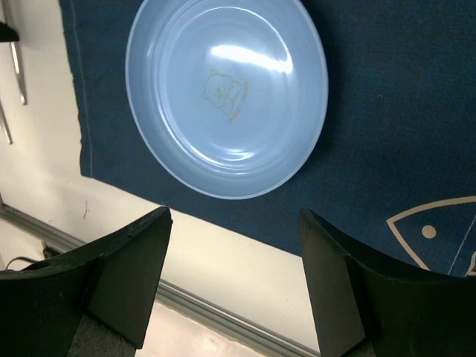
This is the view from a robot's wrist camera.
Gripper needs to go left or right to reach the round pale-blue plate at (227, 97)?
Left, that's it.
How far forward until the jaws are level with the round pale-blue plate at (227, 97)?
Something like 152 mm.
